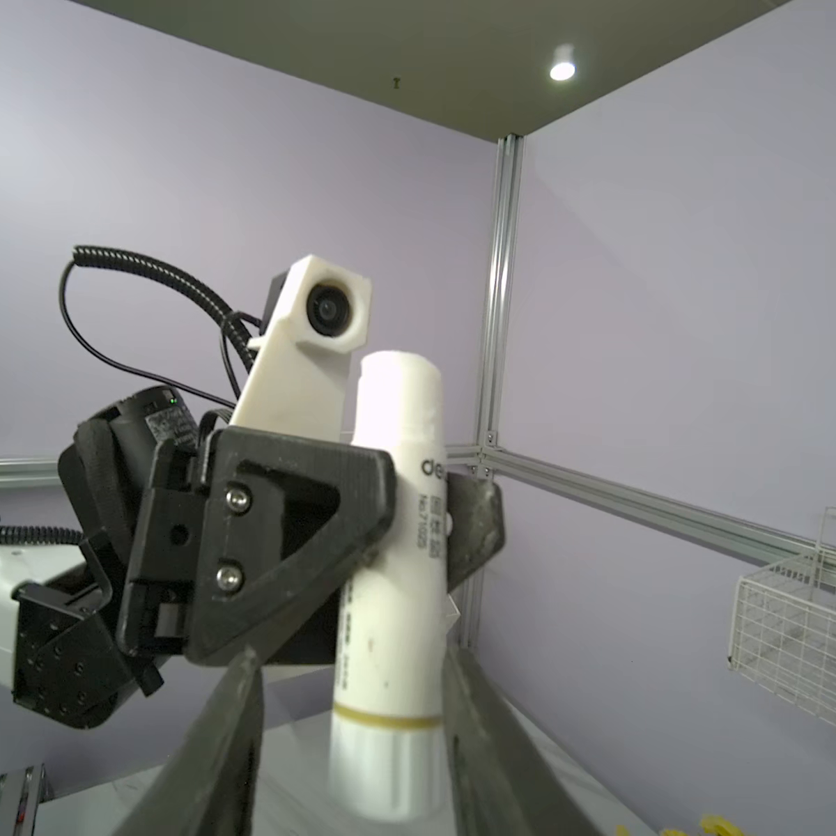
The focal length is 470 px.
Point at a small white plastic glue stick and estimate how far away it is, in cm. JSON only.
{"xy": [386, 741], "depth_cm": 9.3}
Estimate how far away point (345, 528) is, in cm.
10.4
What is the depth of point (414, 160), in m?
0.800
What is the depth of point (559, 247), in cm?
77.4
